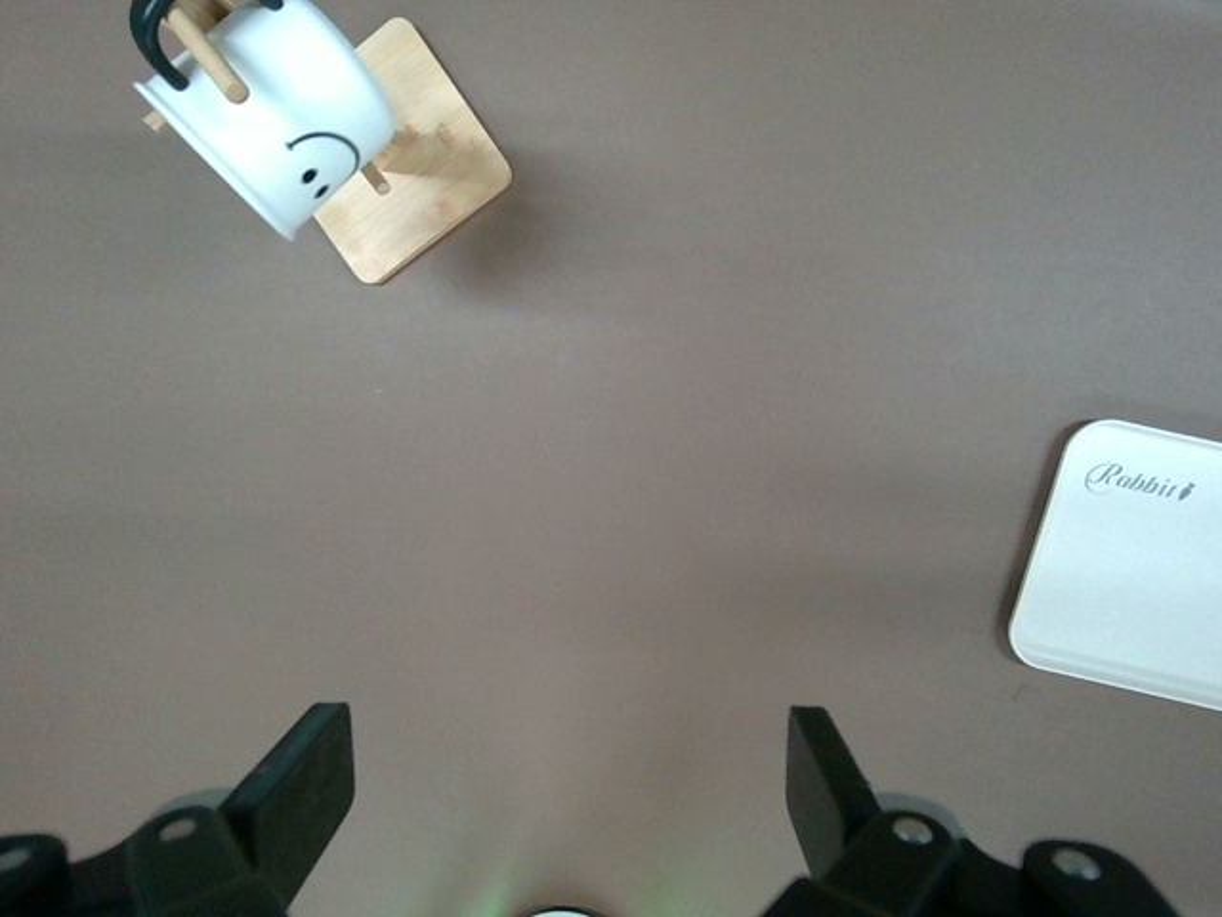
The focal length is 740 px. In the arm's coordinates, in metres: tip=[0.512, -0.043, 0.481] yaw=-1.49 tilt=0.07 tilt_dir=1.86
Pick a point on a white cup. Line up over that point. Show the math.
White cup: pixel (316, 119)
Spot straight below the gripper: (645, 480)
Gap right in the image: about -0.144 m
Gap up in the image: about 0.210 m
Image right, in the arm's axes = (cos(yaw), sin(yaw)) = (cos(-1.49), sin(-1.49)) = (0.081, -0.997)
Image up, in the arm's axes = (-sin(yaw), cos(yaw)) = (0.997, 0.081)
Move = gap right * image right + gap up * image up = -0.144 * (0.081, -0.997) + 0.210 * (0.997, 0.081) = (0.198, 0.161) m
Target = tip + move = (0.512, -0.043) + (0.198, 0.161) = (0.710, 0.118) m
Distance to move = sqrt(0.198^2 + 0.161^2) = 0.255 m
Lined up before moving (within 0.02 m)? 0.255 >= 0.02, so no
